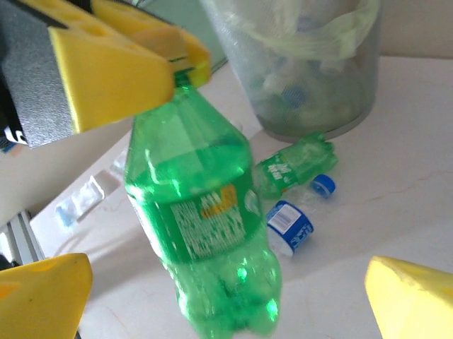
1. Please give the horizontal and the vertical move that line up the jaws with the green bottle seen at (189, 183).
Left by 15 millimeters; up by 19 millimeters.
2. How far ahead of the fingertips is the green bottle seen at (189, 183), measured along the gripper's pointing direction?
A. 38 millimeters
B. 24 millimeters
B
